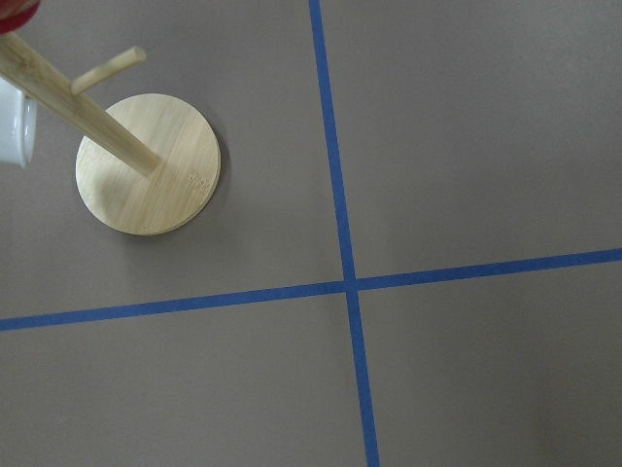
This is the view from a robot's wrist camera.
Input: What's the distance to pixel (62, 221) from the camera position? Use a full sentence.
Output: Pixel (62, 221) is at a depth of 39.2 cm.
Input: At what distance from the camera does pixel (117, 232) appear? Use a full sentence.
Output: The camera sees pixel (117, 232) at a depth of 38.8 cm.
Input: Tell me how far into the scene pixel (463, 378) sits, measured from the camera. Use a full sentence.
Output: Pixel (463, 378) lies at roughly 35.7 cm from the camera.
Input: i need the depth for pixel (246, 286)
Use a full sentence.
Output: The z-distance from the camera to pixel (246, 286) is 37.6 cm.
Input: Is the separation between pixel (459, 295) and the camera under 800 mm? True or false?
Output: True.
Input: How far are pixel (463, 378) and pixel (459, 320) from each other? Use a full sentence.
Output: From pixel (463, 378) to pixel (459, 320) it is 4.5 cm.
